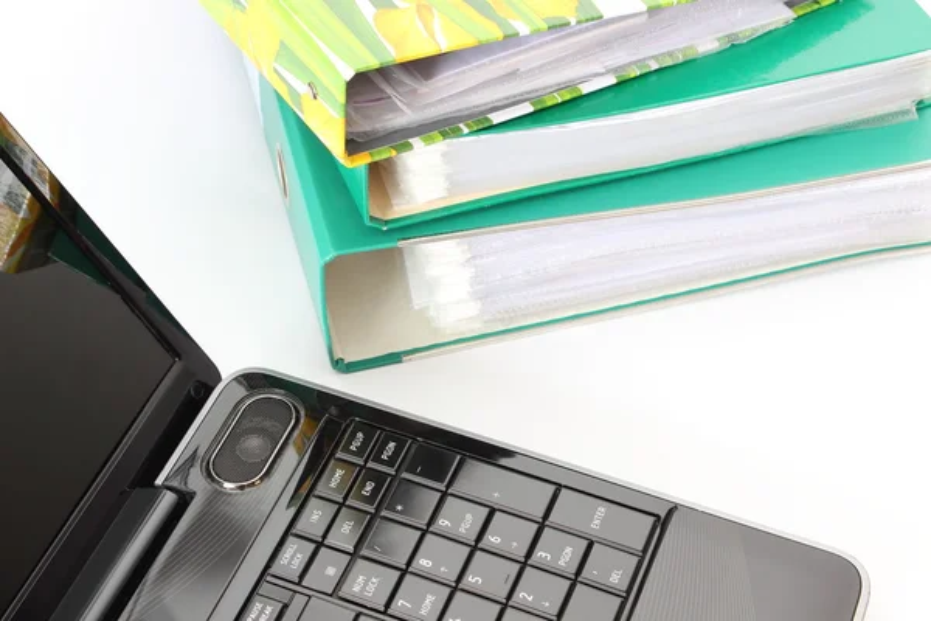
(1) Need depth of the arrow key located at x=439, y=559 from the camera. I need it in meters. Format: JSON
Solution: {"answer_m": 0.587}
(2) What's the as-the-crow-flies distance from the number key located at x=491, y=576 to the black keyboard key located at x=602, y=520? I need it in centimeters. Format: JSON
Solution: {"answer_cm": 4.1}
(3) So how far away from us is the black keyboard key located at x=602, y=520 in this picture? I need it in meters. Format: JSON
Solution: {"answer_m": 0.593}
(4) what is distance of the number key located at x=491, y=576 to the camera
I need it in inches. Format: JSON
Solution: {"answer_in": 22.9}
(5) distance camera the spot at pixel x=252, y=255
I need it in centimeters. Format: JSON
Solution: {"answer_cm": 70.9}
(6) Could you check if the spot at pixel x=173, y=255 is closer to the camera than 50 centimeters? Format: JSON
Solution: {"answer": false}
